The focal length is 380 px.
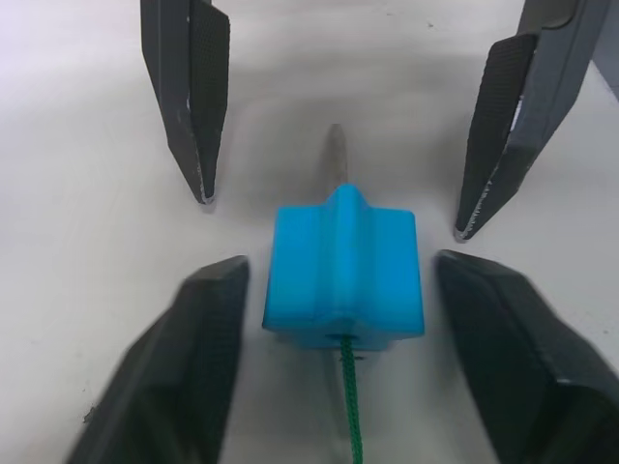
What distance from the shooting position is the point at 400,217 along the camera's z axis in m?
0.088

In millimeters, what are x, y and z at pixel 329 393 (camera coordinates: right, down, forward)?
(4, 37, 86)

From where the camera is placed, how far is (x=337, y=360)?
0.092 m

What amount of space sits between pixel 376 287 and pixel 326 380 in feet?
0.088

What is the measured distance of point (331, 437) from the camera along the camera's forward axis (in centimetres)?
8.2

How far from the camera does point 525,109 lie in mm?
80

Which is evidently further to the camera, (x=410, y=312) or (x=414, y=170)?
(x=414, y=170)

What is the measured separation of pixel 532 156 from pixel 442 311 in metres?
0.042

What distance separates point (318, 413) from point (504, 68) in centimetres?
8.7

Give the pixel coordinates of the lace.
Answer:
(350, 415)

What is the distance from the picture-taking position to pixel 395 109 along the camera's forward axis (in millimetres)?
123

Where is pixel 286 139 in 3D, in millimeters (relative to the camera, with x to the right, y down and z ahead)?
(-7, -29, 121)

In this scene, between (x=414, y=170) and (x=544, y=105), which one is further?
(x=414, y=170)

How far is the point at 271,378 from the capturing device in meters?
0.088

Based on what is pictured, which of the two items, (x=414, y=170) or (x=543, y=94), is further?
(x=414, y=170)

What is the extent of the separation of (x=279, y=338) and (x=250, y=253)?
0.081ft

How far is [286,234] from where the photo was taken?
0.288 ft

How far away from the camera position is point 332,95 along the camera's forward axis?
5.02 inches
